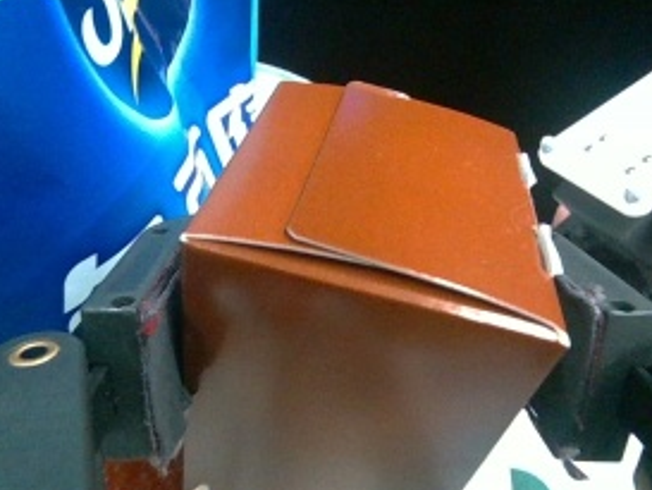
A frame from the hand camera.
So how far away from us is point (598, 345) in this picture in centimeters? 7.2 cm
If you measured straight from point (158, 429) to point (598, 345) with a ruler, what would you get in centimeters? 6.2 cm
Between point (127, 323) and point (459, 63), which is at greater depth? point (459, 63)
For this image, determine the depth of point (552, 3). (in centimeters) 82.9 cm
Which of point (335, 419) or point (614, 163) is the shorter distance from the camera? point (335, 419)
